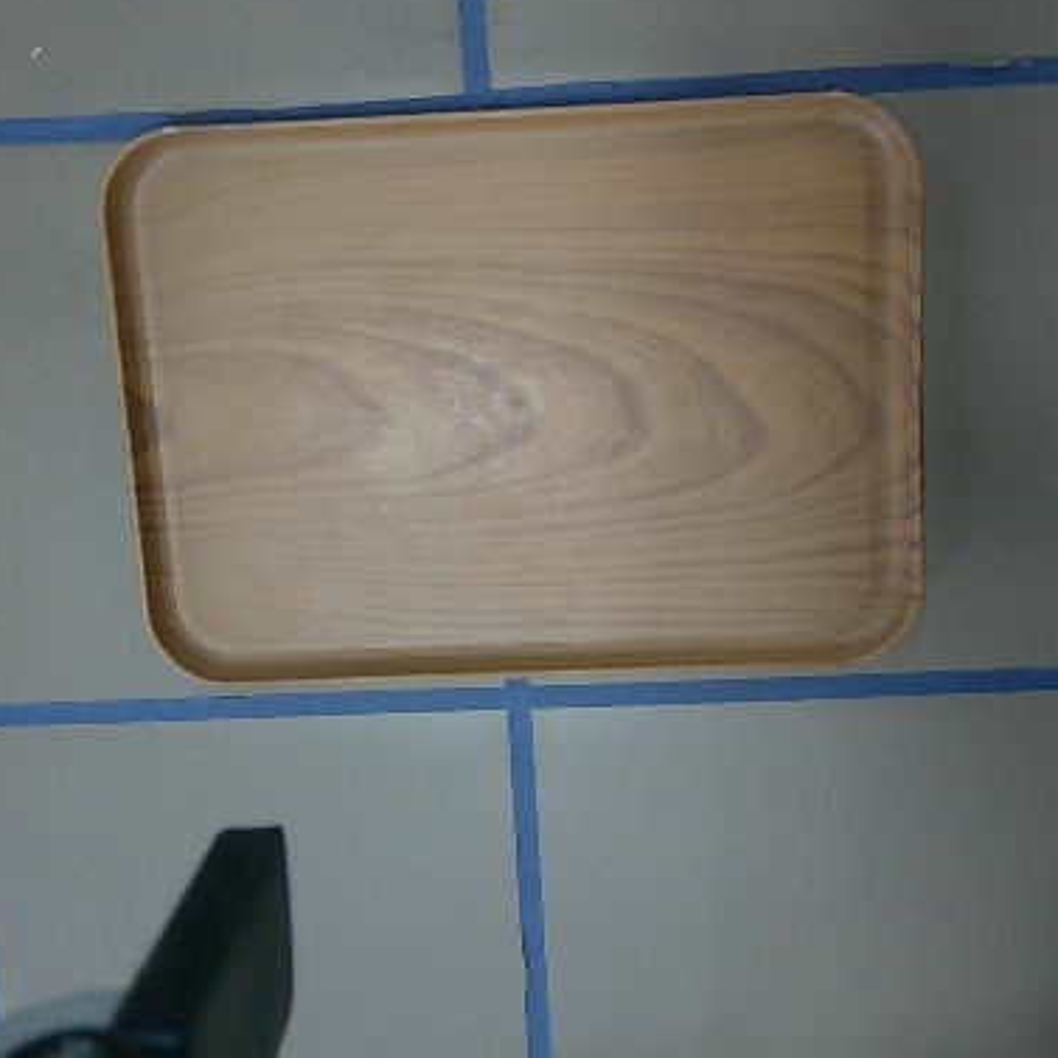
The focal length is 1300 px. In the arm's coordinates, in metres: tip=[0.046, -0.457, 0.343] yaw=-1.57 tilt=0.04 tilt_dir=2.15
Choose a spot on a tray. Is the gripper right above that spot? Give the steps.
Tray: pixel (500, 391)
Spot straight below the gripper: (643, 412)
Gap right in the image ≈ -0.056 m
Gap up in the image ≈ 0.010 m
Image right, in the arm's axes = (cos(yaw), sin(yaw)) = (cos(-1.57), sin(-1.57)) = (0.001, -1.000)
Image up, in the arm's axes = (-sin(yaw), cos(yaw)) = (1.000, 0.001)
Move = gap right × image right + gap up × image up = -0.056 × (0.001, -1.000) + 0.010 × (1.000, 0.001) = (0.010, 0.056) m
Target = tip + move = (0.046, -0.457) + (0.010, 0.056) = (0.056, -0.401) m
Length of the move = √(0.010² + 0.056²) = 0.057 m
Lined up (within 0.02 m)? 0.057 ≥ 0.02, so no
